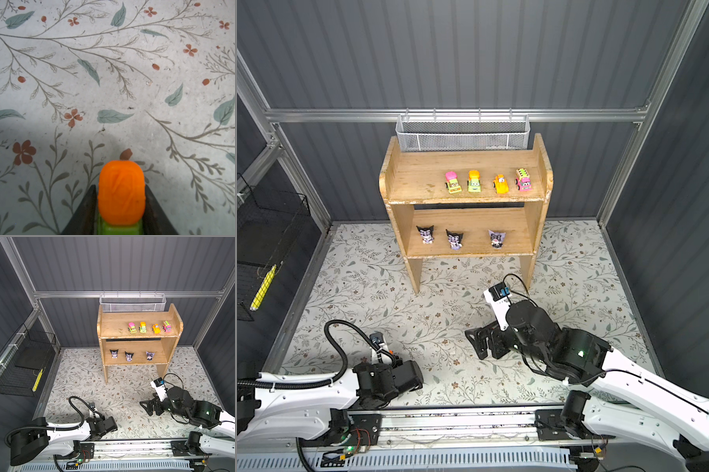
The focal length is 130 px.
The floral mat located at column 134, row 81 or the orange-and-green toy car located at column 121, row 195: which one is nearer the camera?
The nearer to the camera, of the floral mat located at column 134, row 81 and the orange-and-green toy car located at column 121, row 195, is the orange-and-green toy car.
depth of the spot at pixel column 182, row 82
The spot at pixel column 182, row 82 is at a depth of 0.126 m.
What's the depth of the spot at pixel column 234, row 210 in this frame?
In camera coordinates, the spot at pixel column 234, row 210 has a depth of 0.097 m.
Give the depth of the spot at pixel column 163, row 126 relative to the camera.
The distance between the lens and the spot at pixel column 163, row 126 is 0.114 m.
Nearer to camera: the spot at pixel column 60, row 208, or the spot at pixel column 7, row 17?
Comparing the spot at pixel column 60, row 208 and the spot at pixel column 7, row 17, the smaller distance from the camera belongs to the spot at pixel column 60, row 208.
